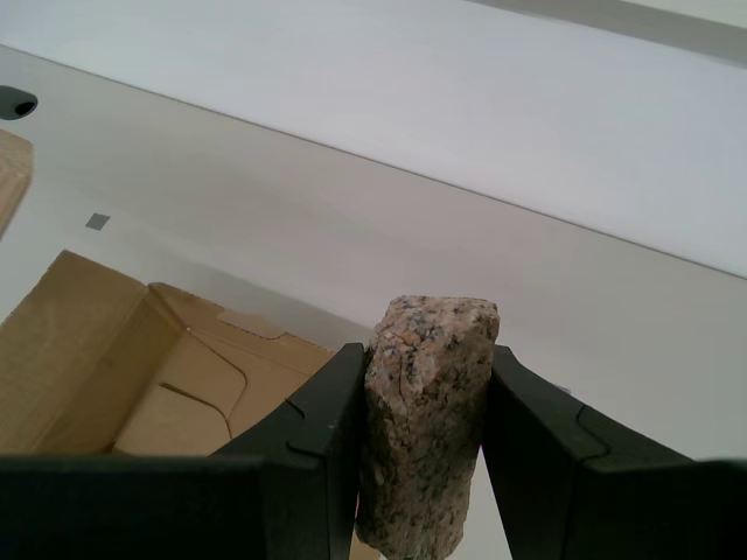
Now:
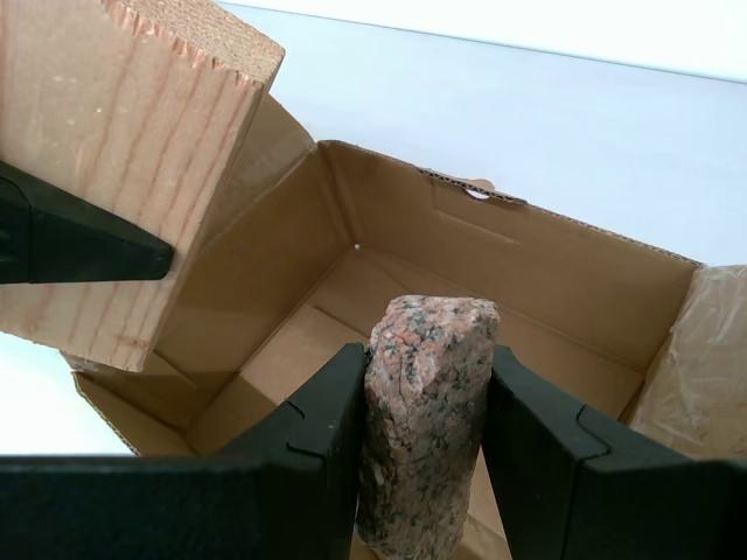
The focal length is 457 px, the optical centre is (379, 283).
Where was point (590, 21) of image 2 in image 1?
[343, 130]
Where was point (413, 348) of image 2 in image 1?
moved
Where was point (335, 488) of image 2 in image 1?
on the gripper
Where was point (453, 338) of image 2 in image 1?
moved
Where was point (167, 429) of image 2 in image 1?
hidden
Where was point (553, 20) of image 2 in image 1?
[319, 124]
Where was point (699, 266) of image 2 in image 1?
hidden
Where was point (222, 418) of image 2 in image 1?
hidden
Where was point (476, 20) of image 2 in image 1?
[262, 113]
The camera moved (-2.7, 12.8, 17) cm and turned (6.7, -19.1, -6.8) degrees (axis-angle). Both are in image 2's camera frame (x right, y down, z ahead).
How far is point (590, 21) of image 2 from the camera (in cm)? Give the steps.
Same point in image 1: (343, 130)
Lens distortion: small
With the camera's turn undone = (343, 130) rotated by (-6.7, 19.1, 6.8) degrees = (512, 189)
Shift in y = 189 - 21 = 168 px
Pixels from centre = 189 - 283 = -94 px
Depth = (focal length · move down - pixels from centre · move ahead) / shift = (457 · 12.8 - (-94) · 17) / 168 = (5849.6 - (-1598)) / 168 = 7447.6 / 168 = 44.3 cm
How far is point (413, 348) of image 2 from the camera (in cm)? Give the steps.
Same point in image 1: it moved, so can't triangulate
Estimated depth ≈ 8.2 cm
